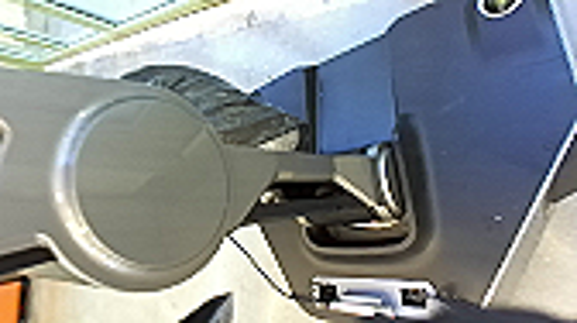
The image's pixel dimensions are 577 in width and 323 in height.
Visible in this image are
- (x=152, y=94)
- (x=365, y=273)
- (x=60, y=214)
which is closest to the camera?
(x=60, y=214)

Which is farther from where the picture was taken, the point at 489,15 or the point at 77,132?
the point at 489,15

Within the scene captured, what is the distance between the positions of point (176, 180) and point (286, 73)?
0.599 meters

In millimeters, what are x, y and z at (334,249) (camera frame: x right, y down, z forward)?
(85, 159, 563)

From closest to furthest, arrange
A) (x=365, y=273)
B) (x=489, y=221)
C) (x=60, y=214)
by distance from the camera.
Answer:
(x=60, y=214), (x=489, y=221), (x=365, y=273)

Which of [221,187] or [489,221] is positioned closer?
[221,187]

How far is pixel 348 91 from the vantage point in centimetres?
68.1

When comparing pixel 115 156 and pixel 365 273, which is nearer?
pixel 115 156

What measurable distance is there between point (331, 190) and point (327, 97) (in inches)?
13.71

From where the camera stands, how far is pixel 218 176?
232mm

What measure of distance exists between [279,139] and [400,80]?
0.240 metres

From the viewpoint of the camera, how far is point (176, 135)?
8.32 inches

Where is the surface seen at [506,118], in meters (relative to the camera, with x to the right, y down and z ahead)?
(0.308, -0.061, 0.437)

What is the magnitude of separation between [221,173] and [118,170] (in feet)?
0.237

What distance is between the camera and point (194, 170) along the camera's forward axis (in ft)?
0.716

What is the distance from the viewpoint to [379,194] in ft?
1.470

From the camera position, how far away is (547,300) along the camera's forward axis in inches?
24.37

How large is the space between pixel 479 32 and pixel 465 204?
0.260 metres

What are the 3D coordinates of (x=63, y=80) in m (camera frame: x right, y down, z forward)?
(-0.125, -0.045, 0.173)

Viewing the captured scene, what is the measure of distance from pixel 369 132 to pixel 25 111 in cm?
55.2

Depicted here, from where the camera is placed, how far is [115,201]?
17.8 centimetres

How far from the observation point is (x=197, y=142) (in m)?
0.222

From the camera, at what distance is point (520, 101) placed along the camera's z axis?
0.430m
